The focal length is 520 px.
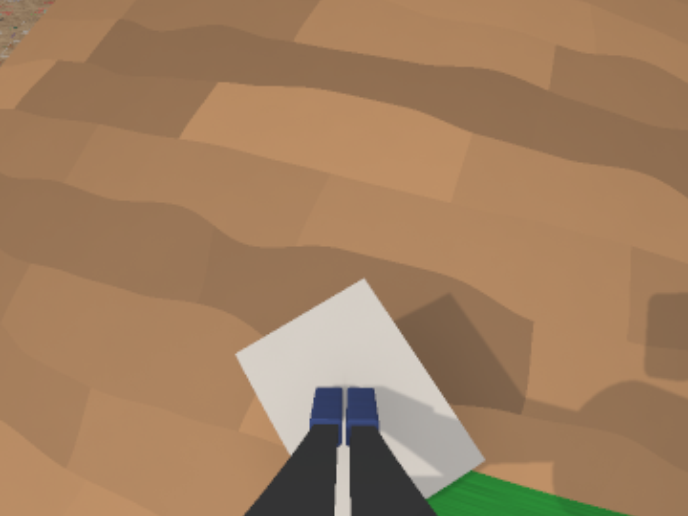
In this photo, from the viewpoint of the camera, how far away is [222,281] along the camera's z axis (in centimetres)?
25.8

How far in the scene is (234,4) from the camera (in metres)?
0.357

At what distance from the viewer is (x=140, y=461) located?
0.727ft

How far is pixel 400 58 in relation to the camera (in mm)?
313

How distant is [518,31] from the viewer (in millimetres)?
317

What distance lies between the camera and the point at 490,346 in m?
0.230

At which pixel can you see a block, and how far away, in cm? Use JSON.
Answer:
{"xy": [360, 360], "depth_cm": 16.9}

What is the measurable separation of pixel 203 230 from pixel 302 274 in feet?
0.205

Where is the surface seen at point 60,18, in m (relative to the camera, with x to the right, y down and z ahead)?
(-0.258, -0.222, 0.389)

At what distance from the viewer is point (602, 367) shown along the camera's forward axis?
0.219 meters

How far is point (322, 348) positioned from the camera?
0.563 feet

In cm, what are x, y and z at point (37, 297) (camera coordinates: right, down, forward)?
(-18.0, 2.1, 26.6)

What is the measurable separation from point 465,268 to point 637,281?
0.301 ft
